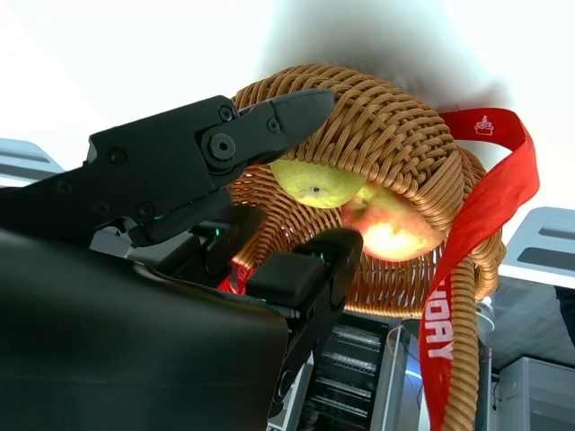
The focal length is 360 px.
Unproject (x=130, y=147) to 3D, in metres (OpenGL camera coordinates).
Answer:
(-0.034, 0.015, -0.075)

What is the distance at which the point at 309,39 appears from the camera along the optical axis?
20.0cm

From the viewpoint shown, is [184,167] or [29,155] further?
[29,155]

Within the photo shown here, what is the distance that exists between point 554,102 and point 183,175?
0.695 ft

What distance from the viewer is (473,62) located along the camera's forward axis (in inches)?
7.41

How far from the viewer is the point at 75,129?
1.141 ft

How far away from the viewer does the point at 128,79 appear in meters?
0.269

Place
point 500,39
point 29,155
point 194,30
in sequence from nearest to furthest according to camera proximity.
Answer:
point 500,39, point 194,30, point 29,155

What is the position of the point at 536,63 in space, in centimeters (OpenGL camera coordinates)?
(12.6, 7.9, -17.9)

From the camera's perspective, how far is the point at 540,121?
206 mm

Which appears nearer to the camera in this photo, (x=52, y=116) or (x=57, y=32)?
(x=57, y=32)

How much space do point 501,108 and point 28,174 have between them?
0.543 m

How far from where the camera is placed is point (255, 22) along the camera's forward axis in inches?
7.94

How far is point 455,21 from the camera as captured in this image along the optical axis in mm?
174

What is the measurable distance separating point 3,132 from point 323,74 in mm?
421

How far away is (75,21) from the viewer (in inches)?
9.34
